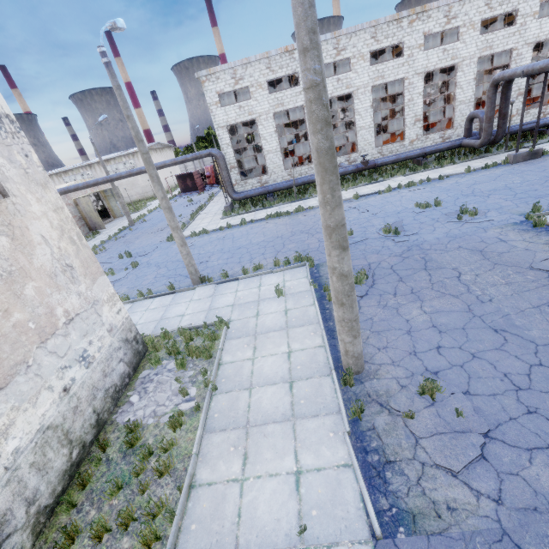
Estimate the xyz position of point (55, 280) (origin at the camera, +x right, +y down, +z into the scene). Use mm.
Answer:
(-4990, 127, 6250)

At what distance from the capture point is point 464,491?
13.5ft

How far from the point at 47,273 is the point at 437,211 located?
51.4ft

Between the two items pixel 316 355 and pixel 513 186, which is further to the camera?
pixel 513 186

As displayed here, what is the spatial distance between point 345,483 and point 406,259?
26.5 ft

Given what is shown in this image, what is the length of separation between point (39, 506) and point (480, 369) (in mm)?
8918

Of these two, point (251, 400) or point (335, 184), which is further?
point (251, 400)

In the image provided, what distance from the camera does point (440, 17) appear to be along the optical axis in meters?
22.3

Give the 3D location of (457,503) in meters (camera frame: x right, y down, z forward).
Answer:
(2.67, 3.34, 4.00)

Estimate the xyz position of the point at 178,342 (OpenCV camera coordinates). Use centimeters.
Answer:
(-300, 214, 860)

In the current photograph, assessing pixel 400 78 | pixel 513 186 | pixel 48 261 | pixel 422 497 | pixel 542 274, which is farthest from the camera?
pixel 400 78

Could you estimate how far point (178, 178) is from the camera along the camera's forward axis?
145ft

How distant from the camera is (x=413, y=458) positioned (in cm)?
462

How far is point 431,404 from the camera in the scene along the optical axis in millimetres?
5355

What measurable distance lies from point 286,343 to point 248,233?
36.8 ft

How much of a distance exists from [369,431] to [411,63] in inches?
1173

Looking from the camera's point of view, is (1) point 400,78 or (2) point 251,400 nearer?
(2) point 251,400

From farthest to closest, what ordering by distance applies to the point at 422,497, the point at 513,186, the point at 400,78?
the point at 400,78, the point at 513,186, the point at 422,497

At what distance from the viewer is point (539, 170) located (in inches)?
616

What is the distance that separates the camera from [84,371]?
6.51 metres

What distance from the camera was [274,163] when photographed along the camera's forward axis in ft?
89.6

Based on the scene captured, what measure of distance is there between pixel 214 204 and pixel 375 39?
20.6 meters

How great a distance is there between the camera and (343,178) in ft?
81.3
